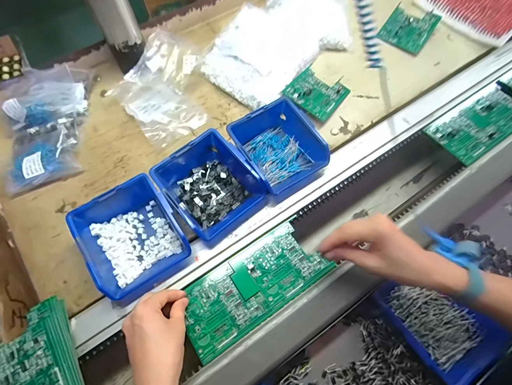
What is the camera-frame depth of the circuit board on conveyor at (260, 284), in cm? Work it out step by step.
Edge pixels: (200, 361), (333, 261)
Real span across the view ~ 23.4 cm
Apparent span = sqrt((333 - 200)**2 + (361 - 261)**2) = 166 px
Focal length ~ 280 px
Depth = focal length * real span / apparent span = 280 * 23.4 / 166 = 39.5 cm
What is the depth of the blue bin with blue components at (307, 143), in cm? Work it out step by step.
Edge pixels: (257, 109), (308, 184)
Real span across the view ~ 14.6 cm
Apparent span = sqrt((308 - 257)**2 + (184 - 109)**2) = 91 px
Depth = focal length * real span / apparent span = 280 * 14.6 / 91 = 44.9 cm
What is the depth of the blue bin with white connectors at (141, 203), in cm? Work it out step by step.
Edge pixels: (99, 195), (150, 289)
Real span across the view ~ 14.9 cm
Apparent span = sqrt((150 - 99)**2 + (289 - 195)**2) = 107 px
Depth = focal length * real span / apparent span = 280 * 14.9 / 107 = 39.0 cm
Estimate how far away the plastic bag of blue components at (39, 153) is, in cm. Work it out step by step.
Edge pixels: (81, 121), (9, 195)
Real span across the view ~ 16.9 cm
Apparent span = sqrt((81 - 9)**2 + (195 - 121)**2) = 103 px
Depth = focal length * real span / apparent span = 280 * 16.9 / 103 = 45.9 cm
